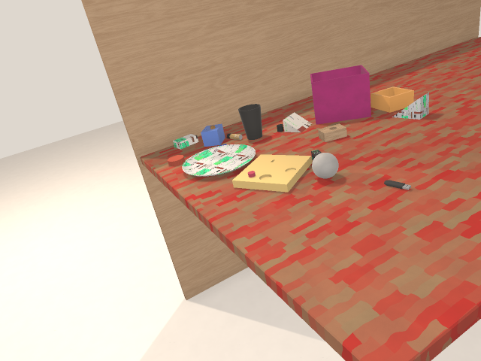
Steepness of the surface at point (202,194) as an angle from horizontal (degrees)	0
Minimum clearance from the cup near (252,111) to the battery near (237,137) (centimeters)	1.4
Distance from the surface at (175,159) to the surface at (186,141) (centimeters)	15.3
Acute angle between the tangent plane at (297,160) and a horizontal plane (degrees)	0
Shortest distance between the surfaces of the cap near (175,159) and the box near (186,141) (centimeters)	9.5
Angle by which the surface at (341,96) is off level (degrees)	90
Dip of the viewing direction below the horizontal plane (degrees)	25
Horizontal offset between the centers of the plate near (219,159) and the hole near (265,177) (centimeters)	22.9
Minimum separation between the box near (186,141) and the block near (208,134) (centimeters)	3.9
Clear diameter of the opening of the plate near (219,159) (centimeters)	21.3
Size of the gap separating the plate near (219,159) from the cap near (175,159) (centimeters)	2.5
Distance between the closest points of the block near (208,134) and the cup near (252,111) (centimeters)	8.1
